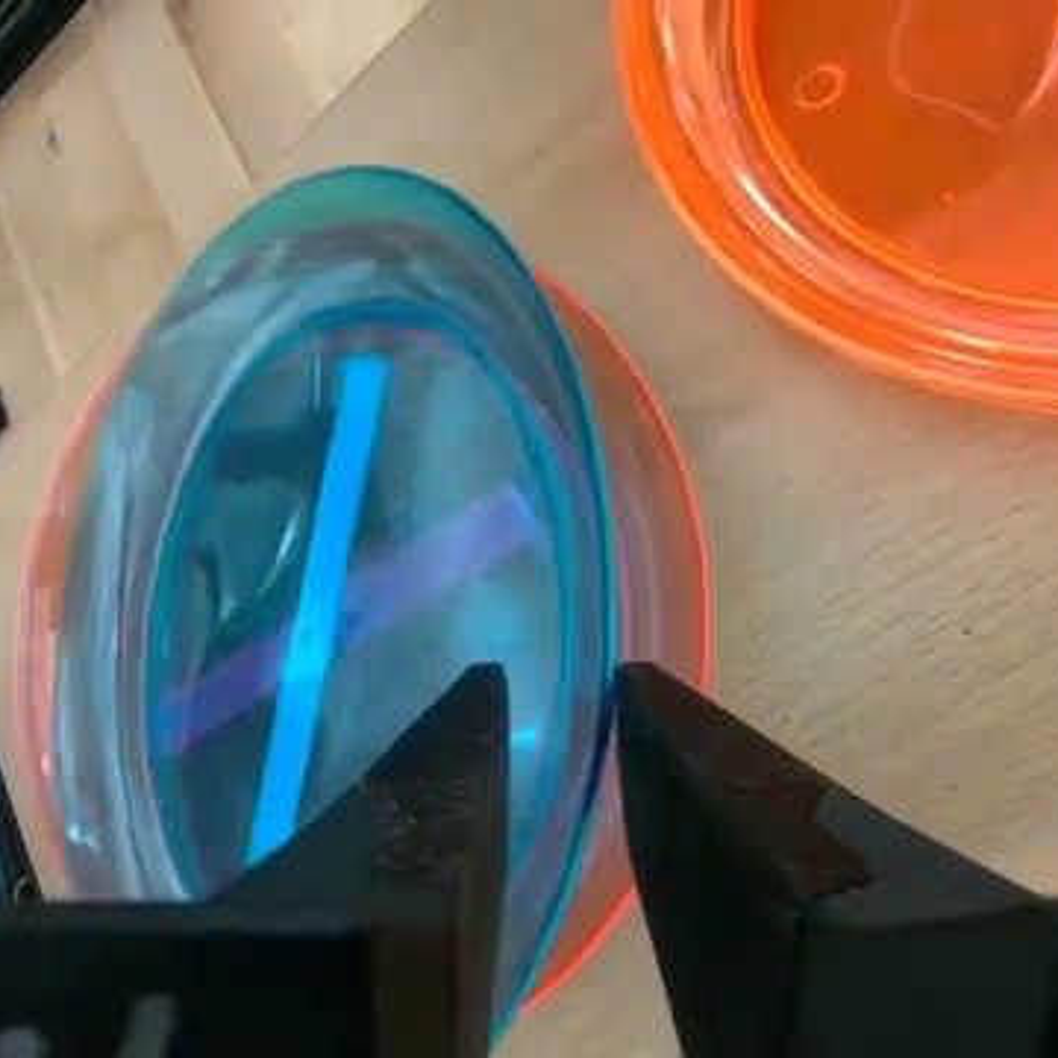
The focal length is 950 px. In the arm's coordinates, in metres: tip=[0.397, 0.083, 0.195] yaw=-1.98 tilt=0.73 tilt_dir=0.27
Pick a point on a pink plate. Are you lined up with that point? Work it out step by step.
Pink plate: at (659, 589)
Spot straight below the gripper: (711, 701)
Gap right in the image ≈ -0.006 m
Gap up in the image ≈ 0.018 m
Image right, in the arm's axes = (cos(yaw), sin(yaw)) = (cos(-1.98), sin(-1.98)) = (-0.398, -0.917)
Image up, in the arm's axes = (-sin(yaw), cos(yaw)) = (0.917, -0.398)
Move = gap right * image right + gap up * image up = -0.006 * (-0.398, -0.917) + 0.018 * (0.917, -0.398) = (0.019, -0.002) m
New position = tip + move = (0.397, 0.083) + (0.019, -0.002) = (0.416, 0.081) m
Length of the move = sqrt(0.019^2 + (-0.002)^2) = 0.019 m
Lined up (within 0.02 m)? 0.019 < 0.02, so yes
